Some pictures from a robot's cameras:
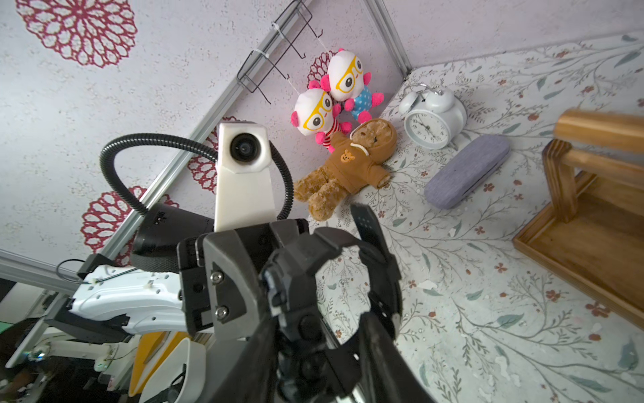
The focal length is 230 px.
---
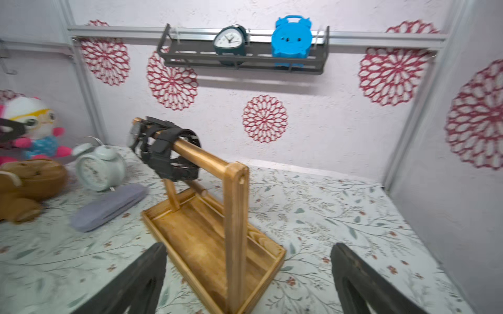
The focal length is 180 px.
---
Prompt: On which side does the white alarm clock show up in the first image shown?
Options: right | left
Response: right

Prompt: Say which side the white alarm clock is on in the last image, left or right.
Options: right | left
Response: left

